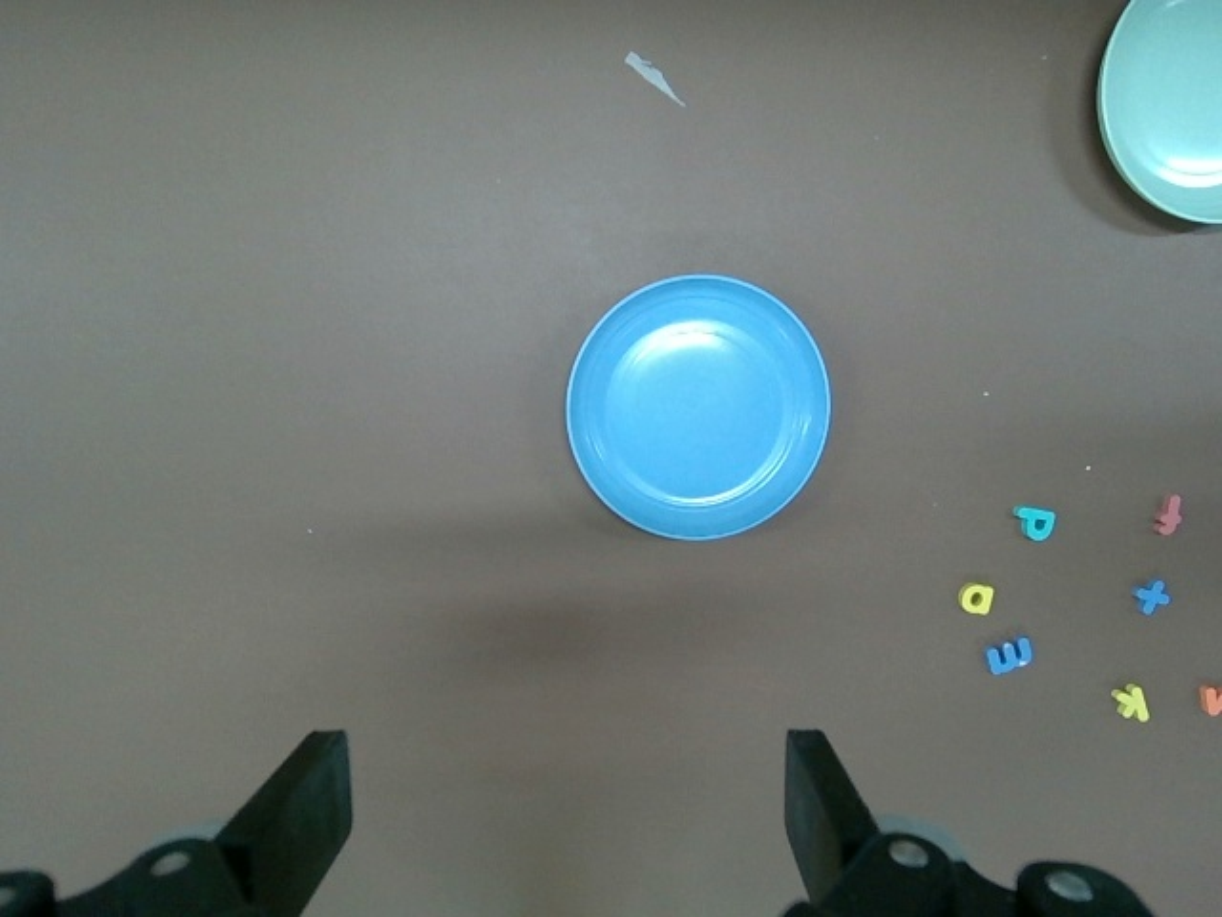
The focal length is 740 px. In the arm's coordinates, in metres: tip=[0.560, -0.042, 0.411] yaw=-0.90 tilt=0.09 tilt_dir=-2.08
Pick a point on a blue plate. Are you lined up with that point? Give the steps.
Blue plate: at (697, 386)
Going straight down, the gripper lands at: (585, 462)
Error right in the image ≈ 0.087 m
Error up in the image ≈ 0.053 m
Image right, in the arm's axes = (cos(yaw), sin(yaw)) = (cos(-0.90), sin(-0.90)) = (0.622, -0.783)
Image up, in the arm's axes = (-sin(yaw), cos(yaw)) = (0.783, 0.622)
Move = error right × image right + error up × image up = 0.087 × (0.622, -0.783) + 0.053 × (0.783, 0.622) = (0.096, -0.035) m
New position = tip + move = (0.560, -0.042) + (0.096, -0.035) = (0.656, -0.077) m
Distance to move = √(0.096² + (-0.035)²) = 0.102 m
Lined up (within 0.02 m)? 0.102 ≥ 0.02, so no
